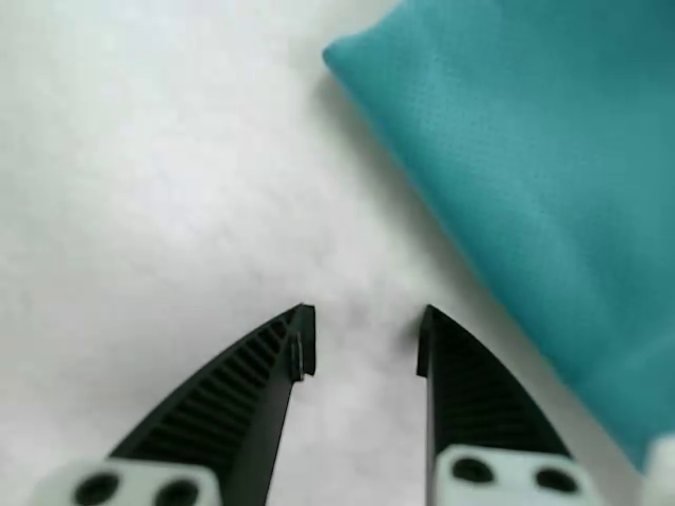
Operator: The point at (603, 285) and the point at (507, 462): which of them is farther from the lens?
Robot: The point at (603, 285).
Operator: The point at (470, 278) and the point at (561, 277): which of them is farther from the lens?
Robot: The point at (470, 278).
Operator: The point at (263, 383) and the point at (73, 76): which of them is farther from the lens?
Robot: The point at (73, 76).
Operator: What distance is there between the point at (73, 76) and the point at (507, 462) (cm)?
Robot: 16.7 cm.
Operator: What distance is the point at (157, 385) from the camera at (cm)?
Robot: 17.5 cm.
